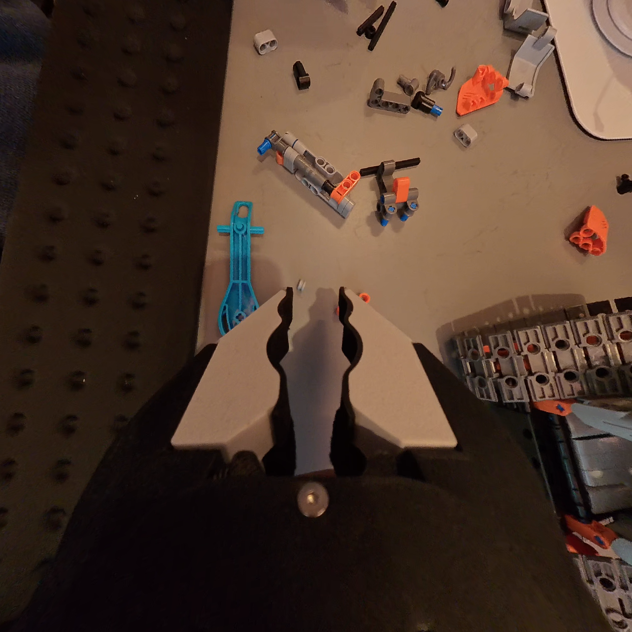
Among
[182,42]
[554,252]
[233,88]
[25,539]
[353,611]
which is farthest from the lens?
[554,252]

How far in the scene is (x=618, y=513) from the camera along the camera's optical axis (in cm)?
14.2

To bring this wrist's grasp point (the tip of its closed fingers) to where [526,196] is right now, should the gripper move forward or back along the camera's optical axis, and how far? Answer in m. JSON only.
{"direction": "forward", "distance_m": 0.057}

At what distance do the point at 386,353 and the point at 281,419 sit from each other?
0.134ft

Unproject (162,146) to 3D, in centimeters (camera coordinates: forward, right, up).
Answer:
(15.5, -8.9, 9.9)

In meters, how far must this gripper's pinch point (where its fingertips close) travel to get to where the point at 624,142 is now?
0.307

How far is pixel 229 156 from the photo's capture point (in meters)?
0.180

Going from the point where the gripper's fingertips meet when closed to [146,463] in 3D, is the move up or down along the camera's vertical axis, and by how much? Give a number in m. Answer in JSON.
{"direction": "down", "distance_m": 0.047}

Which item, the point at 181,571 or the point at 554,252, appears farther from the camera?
the point at 554,252

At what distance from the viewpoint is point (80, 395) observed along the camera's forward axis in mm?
134

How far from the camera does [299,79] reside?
186 millimetres

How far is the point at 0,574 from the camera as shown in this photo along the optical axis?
4.77 inches

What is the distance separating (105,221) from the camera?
0.146 m

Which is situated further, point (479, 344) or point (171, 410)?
point (479, 344)

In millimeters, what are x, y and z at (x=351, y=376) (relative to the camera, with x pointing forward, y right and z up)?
(81, 11, -18)

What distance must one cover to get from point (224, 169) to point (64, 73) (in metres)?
0.094

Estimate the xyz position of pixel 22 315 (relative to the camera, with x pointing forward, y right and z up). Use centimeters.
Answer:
(13.5, -14.9, 0.0)

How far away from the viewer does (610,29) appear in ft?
0.757

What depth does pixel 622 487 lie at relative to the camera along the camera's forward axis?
0.137 m

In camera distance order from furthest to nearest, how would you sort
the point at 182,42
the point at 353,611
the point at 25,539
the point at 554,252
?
the point at 554,252, the point at 182,42, the point at 25,539, the point at 353,611

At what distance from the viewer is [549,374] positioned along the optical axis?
0.135 m

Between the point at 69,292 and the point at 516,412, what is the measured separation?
25.8 centimetres

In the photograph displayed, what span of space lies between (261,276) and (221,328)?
43 millimetres

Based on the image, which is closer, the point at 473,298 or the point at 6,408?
the point at 6,408

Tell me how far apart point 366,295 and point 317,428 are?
91 mm

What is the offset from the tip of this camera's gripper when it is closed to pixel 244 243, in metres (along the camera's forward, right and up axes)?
(0.013, -0.045, 0.031)

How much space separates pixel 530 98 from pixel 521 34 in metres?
0.061
